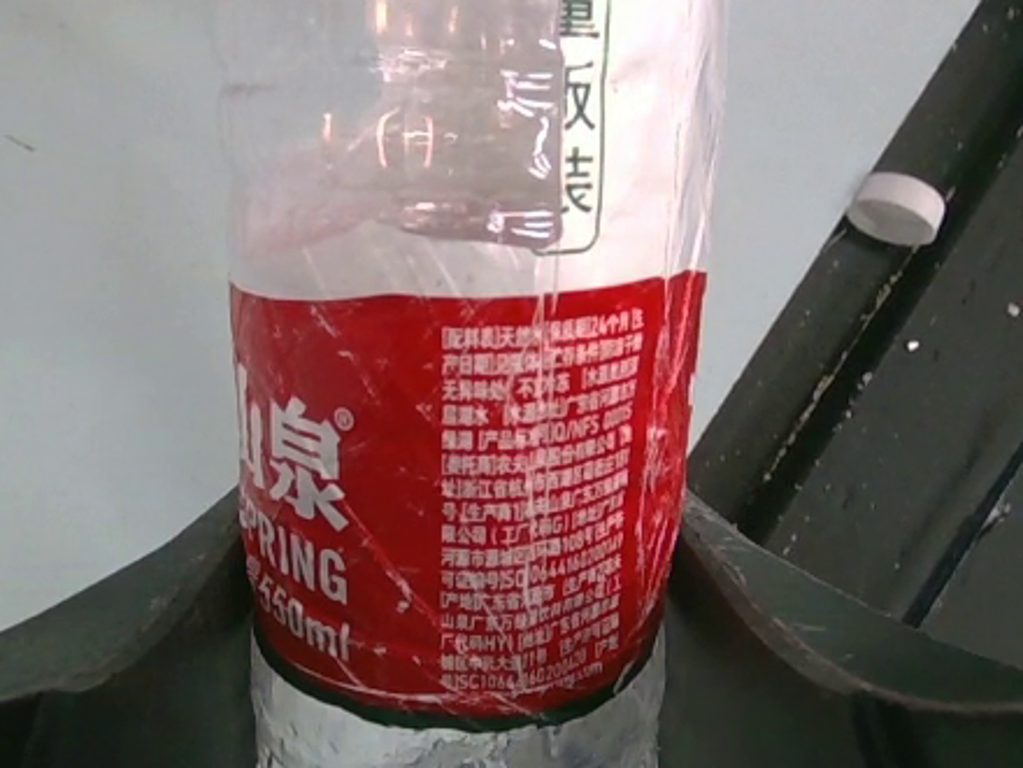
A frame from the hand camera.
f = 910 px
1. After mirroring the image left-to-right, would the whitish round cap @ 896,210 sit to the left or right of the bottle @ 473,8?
Left.
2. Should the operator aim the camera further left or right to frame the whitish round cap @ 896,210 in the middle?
Right.
